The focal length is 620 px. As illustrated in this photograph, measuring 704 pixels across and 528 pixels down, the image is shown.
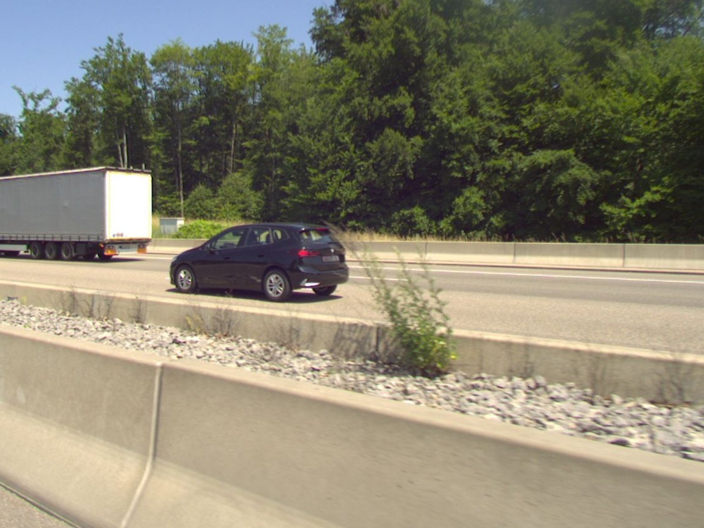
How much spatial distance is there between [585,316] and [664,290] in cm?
524

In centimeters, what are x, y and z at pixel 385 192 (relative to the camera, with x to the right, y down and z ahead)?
(221, -487, 4336)

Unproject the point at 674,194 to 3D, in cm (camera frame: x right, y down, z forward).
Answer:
(1786, -391, 3781)

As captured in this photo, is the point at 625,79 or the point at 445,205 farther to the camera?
the point at 445,205

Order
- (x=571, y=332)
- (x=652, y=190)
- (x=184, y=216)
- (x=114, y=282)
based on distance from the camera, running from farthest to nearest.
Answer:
(x=652, y=190) → (x=184, y=216) → (x=114, y=282) → (x=571, y=332)

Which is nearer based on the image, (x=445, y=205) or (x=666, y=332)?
(x=666, y=332)

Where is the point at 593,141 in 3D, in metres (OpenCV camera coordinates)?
(15.37, -7.75, 42.26)

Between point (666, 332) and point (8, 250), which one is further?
point (8, 250)

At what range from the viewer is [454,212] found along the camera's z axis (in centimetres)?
4408

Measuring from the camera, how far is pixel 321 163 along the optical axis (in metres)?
48.0

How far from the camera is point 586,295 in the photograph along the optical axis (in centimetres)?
1408

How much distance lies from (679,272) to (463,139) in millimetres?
22455

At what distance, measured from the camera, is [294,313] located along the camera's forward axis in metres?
10.7

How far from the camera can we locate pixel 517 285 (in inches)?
640

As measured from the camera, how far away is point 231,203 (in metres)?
62.2

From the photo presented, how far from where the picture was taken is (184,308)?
11.3 m

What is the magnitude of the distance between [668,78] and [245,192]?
38654 millimetres

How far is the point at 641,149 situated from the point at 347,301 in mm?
31548

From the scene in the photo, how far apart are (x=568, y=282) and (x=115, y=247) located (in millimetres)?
17337

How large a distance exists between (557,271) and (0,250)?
25615 mm

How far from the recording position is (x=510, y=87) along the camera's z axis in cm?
4436

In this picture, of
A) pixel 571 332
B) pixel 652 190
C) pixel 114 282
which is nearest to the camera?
pixel 571 332

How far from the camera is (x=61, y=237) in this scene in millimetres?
26495
